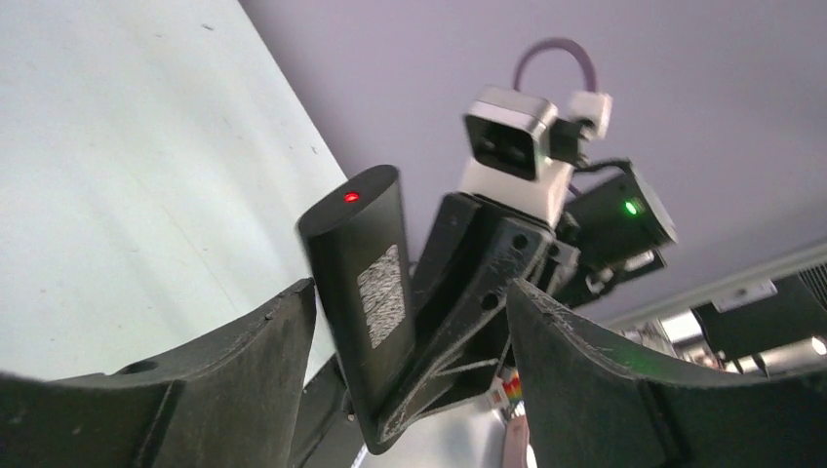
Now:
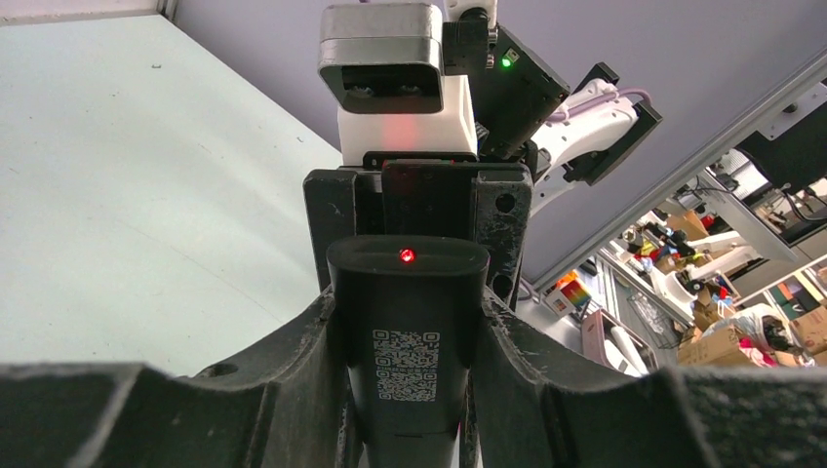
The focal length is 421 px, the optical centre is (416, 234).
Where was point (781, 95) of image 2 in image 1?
[740, 278]
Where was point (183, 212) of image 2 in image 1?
[187, 175]
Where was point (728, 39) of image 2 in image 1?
[715, 215]
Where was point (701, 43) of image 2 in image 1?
[694, 209]
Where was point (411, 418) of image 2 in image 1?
moved
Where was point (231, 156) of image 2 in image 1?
[249, 140]
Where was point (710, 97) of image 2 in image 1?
[687, 257]
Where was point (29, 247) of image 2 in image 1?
[17, 149]
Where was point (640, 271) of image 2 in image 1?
hidden
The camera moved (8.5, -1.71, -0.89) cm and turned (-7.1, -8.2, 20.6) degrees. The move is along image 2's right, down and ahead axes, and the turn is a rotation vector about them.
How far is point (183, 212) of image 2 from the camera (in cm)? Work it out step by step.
In image 1: (187, 175)
Lens distortion: small
Without the rotation = (187, 175) rotated by (7.1, 8.2, -20.6) degrees = (242, 198)
Parallax in x = 242 - 183 = 59 px
Pixels from centre = 242 - 416 = -174 px
Depth = (focal length · move right - pixels from centre · move ahead) / parallax = (421 · 8.5 - (-174) · (-0.89)) / 59 = (3578.5 - 154.86) / 59 = 3423.64 / 59 = 58.0 cm
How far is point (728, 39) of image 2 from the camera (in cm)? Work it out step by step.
In image 1: (715, 215)
Lens distortion: small
Without the rotation = (715, 215) rotated by (7.1, 8.2, -20.6) degrees = (786, 24)
Parallax in x = 786 - 728 = 58 px
Pixels from centre = 786 - 416 = 370 px
Depth = (focal length · move right - pixels from centre · move ahead) / parallax = (421 · 8.5 - 370 · (-0.89)) / 58 = (3578.5 - (-329.3)) / 58 = 3907.8 / 58 = 67.4 cm
